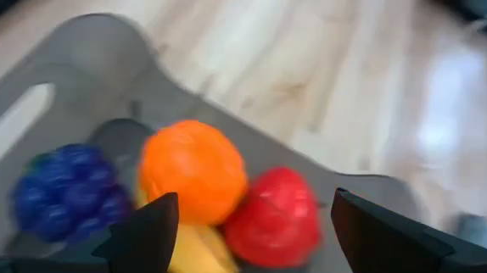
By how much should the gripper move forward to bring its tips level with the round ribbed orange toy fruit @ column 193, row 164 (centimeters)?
2.2
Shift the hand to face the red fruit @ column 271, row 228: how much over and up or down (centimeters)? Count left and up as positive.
[-1.2, -2.9]
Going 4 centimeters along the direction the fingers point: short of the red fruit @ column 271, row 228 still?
No.
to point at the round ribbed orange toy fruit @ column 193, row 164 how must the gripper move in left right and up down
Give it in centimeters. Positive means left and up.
[+2.7, +0.8]
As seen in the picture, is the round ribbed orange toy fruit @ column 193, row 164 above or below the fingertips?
Above.
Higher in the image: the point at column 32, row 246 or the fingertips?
The fingertips.
